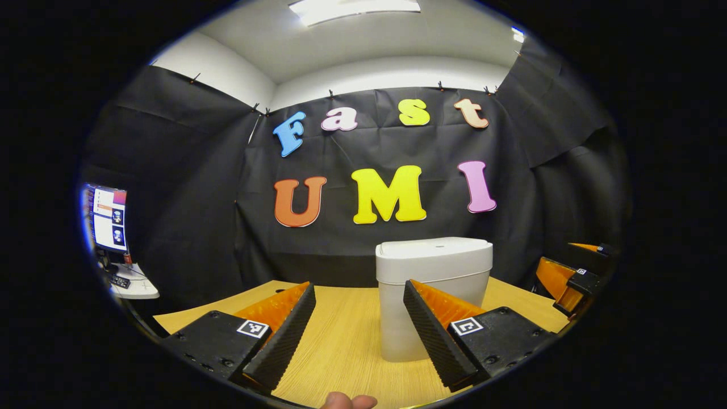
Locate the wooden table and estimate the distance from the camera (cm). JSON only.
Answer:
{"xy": [346, 341], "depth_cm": 32.5}

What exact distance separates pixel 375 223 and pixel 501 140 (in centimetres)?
89.5

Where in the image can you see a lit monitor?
(108, 218)

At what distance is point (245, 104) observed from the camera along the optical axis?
35.94 inches

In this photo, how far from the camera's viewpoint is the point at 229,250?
78.5cm

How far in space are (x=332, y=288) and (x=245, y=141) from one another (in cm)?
115.0

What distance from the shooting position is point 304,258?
2.691ft

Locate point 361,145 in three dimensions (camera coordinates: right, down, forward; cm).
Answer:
(0.4, -37.8, 90.6)

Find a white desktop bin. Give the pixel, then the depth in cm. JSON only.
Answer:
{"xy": [434, 267], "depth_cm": 22.2}

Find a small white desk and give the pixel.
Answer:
(136,288)

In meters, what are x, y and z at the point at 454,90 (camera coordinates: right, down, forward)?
(0.657, -0.939, 0.879)

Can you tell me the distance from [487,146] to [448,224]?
1.787ft

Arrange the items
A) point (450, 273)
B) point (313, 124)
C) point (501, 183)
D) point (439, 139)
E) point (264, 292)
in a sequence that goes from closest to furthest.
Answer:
point (450, 273)
point (264, 292)
point (501, 183)
point (439, 139)
point (313, 124)

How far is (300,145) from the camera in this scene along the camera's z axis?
3.156 ft

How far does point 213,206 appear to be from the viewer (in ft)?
2.419

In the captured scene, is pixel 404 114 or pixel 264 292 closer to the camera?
pixel 264 292

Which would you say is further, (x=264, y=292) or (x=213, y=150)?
(x=213, y=150)

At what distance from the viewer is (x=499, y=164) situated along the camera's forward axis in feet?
2.385

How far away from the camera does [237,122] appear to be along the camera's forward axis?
881 millimetres

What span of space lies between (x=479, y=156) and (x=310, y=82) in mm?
1643

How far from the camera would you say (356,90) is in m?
1.014
